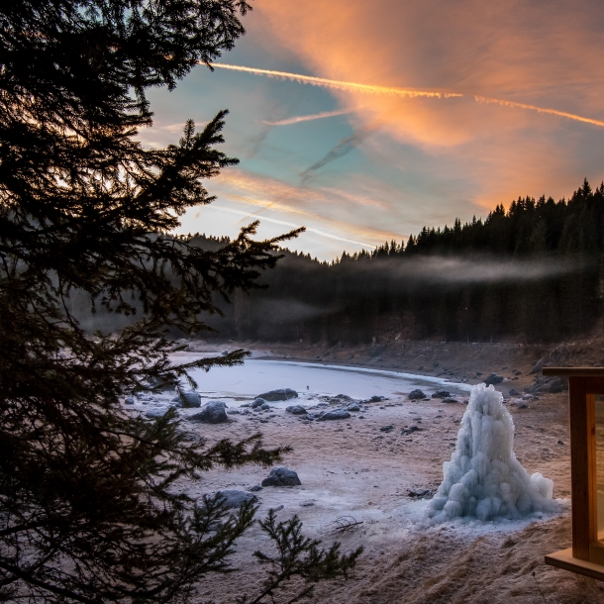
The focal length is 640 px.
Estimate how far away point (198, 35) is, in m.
1.089
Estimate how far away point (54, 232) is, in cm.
101.9
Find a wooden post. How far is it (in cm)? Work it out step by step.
Position in the image: (581, 467)
Edge pixels: (579, 377), (586, 557)
Span in the image = √((586 − 579)² + (557 − 377)²) = 180 px
True span ≈ 24.8 cm
Distance from the camera = focal length × true span ÷ span in the image = 640 × 24.8 ÷ 180 = 88.2 cm
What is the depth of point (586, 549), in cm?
87.8
